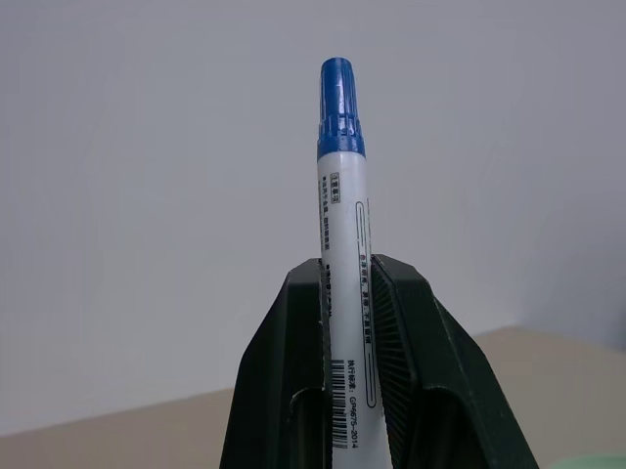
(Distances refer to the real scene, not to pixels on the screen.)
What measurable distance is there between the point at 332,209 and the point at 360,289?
0.069 feet

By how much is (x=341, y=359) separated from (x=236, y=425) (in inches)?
1.29

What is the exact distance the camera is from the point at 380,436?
3.17 inches

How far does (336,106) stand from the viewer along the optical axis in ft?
0.346

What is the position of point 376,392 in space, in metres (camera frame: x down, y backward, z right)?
(0.034, -0.082, 0.014)

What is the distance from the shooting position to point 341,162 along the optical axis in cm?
9.9

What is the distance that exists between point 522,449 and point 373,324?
3.9cm

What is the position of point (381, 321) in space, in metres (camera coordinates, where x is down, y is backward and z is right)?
(0.018, -0.079, 0.015)

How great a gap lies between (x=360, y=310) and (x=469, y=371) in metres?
0.032

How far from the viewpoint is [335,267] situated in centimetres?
9.2

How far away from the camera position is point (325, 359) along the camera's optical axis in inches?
2.40

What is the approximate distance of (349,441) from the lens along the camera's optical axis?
8.0 centimetres

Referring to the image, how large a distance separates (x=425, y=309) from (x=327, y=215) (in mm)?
38

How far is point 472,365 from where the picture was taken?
6.1 centimetres

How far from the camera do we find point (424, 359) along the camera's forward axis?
0.060 m

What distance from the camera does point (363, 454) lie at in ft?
0.261

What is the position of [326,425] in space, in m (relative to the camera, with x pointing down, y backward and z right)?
(0.030, -0.060, 0.002)

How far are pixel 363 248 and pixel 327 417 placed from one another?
44 mm
